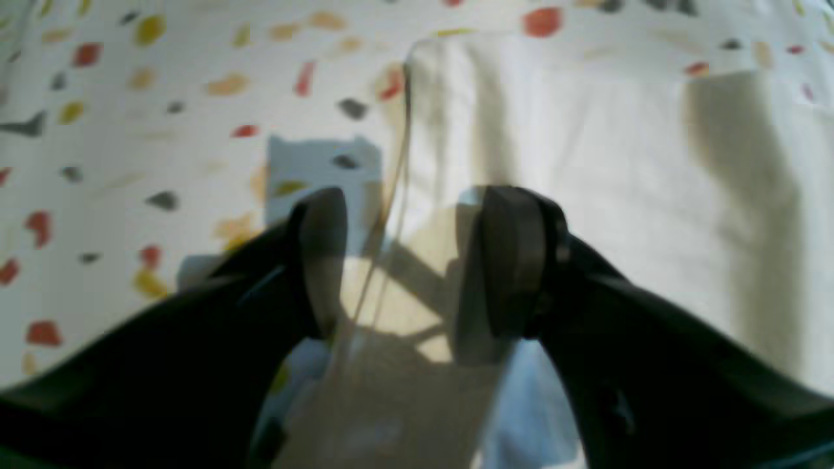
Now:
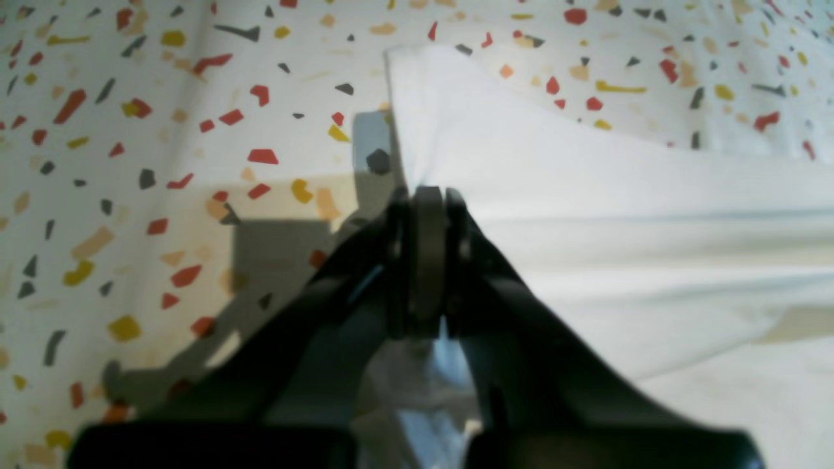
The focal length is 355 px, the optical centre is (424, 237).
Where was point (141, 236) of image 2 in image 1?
out of view
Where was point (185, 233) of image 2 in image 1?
out of view
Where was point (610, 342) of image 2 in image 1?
out of view
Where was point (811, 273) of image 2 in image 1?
out of view
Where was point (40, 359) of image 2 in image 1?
out of view
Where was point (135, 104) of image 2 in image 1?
out of view
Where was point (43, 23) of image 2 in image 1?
out of view
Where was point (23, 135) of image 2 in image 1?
out of view
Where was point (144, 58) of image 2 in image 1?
out of view
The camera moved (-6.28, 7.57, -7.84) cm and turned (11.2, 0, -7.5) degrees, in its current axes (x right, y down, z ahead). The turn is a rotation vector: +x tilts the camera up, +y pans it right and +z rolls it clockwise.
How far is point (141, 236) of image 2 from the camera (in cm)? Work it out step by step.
In image 1: out of view, so can't triangulate
Depth ≈ 15.8 cm
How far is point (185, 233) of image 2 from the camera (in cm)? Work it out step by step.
In image 1: out of view, so can't triangulate
Depth ≈ 16.0 cm
